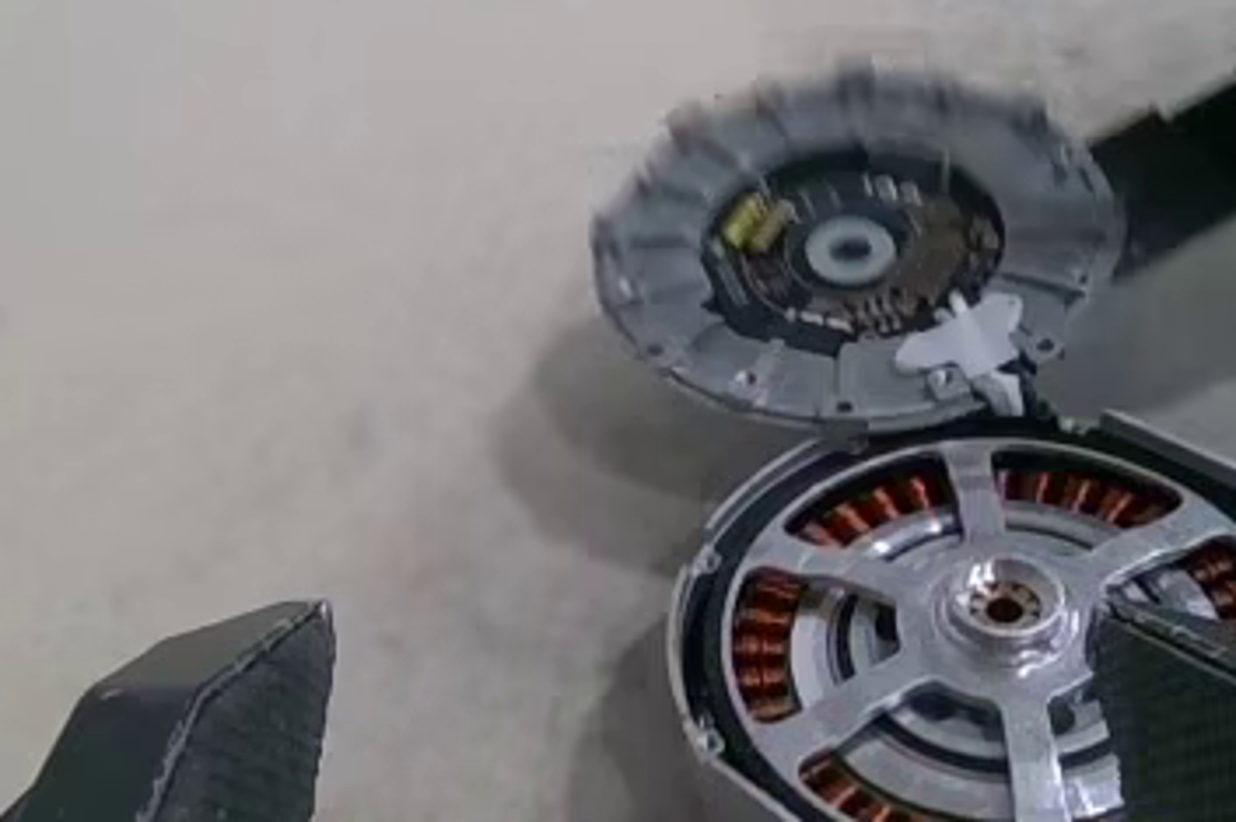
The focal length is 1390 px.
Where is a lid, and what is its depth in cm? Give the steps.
Pixel: (856, 250)
Edges: (596, 250), (1118, 250)
Size in pixels = 1118 - 596 = 522 px
True size: about 8.6 cm
Depth = focal length * true size / size in pixels = 1390 * 8.6 / 522 = 22.9 cm
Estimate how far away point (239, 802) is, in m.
0.08
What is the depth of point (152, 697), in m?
0.08
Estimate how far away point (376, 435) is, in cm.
28.0
